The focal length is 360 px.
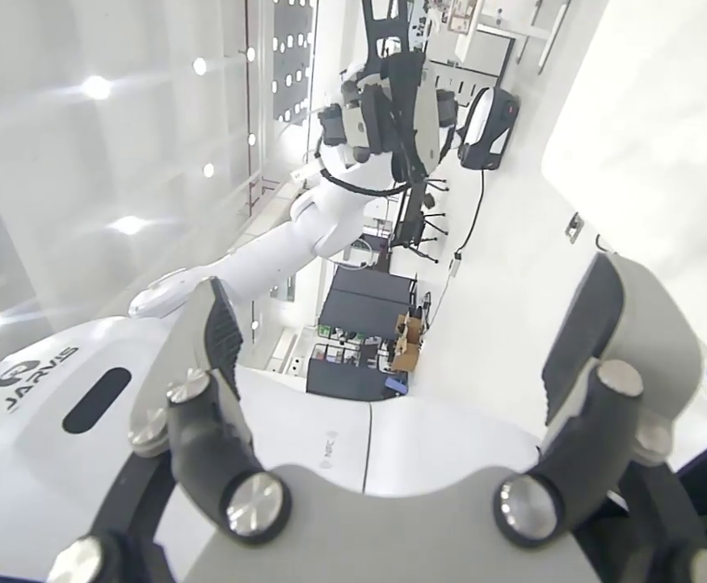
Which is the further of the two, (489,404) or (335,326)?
(335,326)

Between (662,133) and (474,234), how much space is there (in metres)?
3.217

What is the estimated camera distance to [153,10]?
15.684ft

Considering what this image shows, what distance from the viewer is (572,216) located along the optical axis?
1685mm

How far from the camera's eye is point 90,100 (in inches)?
175.88

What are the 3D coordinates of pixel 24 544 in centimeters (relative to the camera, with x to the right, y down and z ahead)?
(-24.0, 18.4, 32.5)

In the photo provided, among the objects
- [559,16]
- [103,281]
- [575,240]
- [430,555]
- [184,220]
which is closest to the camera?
[430,555]

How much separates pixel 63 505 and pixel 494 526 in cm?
38.9

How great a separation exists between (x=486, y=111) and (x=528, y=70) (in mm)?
488

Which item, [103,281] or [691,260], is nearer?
[691,260]

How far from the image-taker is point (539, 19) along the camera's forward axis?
2413 mm

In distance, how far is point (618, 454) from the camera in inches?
2.54

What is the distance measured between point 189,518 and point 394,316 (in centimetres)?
520.8

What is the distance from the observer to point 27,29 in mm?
3779

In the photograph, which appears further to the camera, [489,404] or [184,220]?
[184,220]

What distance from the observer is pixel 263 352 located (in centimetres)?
683.5

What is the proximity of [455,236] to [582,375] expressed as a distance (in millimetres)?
4277

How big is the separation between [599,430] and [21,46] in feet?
18.348

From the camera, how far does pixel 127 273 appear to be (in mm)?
5531

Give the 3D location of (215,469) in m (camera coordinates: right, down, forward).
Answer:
(-0.024, 0.031, 0.072)

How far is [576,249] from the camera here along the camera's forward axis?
5.317 ft

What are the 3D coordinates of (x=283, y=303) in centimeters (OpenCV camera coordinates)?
(-119.1, 14.5, 669.3)

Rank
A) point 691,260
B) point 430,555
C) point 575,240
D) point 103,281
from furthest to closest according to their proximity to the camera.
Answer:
1. point 103,281
2. point 575,240
3. point 691,260
4. point 430,555
